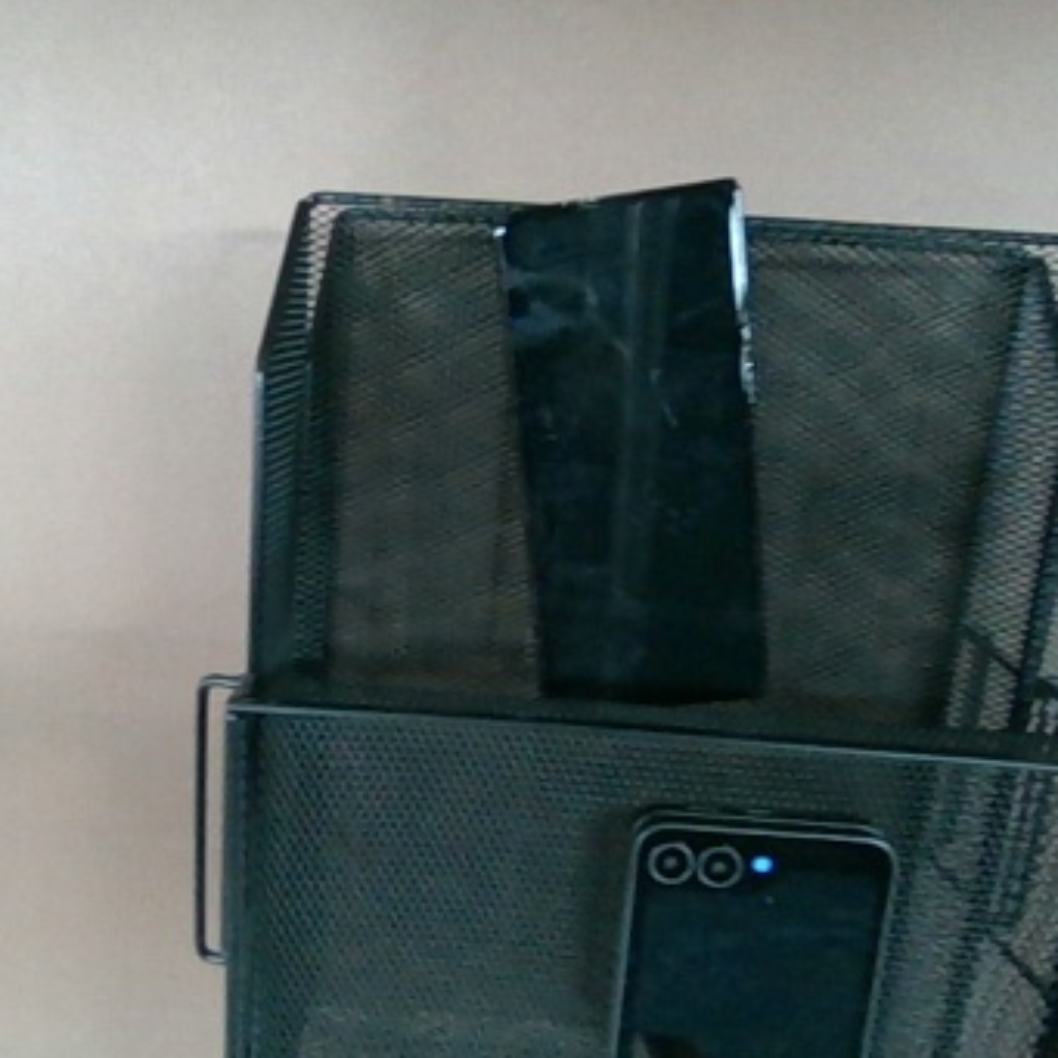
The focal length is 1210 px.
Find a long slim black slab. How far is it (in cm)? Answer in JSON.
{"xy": [628, 435], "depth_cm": 35.8}
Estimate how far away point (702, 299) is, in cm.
34.5
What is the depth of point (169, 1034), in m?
0.52
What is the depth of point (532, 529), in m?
0.37
